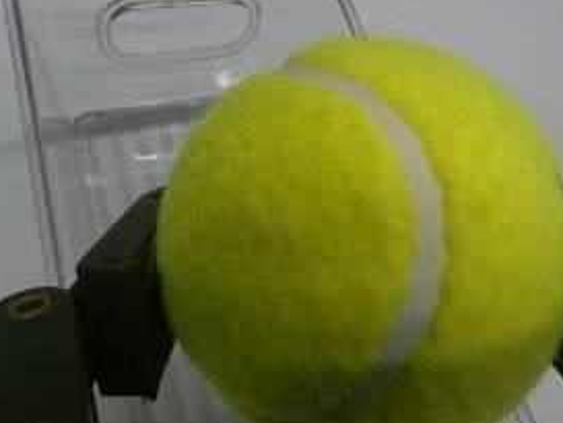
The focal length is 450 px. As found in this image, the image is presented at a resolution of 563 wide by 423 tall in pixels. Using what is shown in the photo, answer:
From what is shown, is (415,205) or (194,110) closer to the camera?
(415,205)

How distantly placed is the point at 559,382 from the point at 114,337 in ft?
0.668

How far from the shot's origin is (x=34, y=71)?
0.510 ft

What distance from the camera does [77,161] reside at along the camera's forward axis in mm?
197

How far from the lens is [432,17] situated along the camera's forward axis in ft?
0.860

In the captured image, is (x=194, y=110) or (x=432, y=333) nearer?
(x=432, y=333)

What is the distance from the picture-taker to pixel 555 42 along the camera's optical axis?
27.7 centimetres

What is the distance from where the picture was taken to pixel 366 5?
256mm

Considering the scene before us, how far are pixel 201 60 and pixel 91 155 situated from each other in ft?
0.232

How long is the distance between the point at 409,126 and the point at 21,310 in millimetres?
64

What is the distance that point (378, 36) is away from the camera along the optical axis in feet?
0.818

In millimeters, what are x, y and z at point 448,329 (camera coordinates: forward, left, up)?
(43, -16, -11)

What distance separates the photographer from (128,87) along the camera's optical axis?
0.692 ft

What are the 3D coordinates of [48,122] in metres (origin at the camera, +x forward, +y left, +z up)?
(0.194, 0.100, 0.038)

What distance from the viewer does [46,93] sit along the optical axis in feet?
0.597

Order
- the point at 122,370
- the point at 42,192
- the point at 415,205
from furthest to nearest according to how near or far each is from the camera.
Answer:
the point at 42,192 → the point at 122,370 → the point at 415,205

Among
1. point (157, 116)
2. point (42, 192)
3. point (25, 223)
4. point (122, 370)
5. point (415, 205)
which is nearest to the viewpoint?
point (415, 205)

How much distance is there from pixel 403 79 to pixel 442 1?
0.866ft

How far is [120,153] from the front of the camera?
0.202m

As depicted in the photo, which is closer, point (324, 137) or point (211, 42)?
point (324, 137)

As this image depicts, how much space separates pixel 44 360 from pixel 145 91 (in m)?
0.176

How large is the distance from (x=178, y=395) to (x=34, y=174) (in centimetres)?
10.0

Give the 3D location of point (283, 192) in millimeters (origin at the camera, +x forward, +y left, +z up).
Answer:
(44, 0, 2)
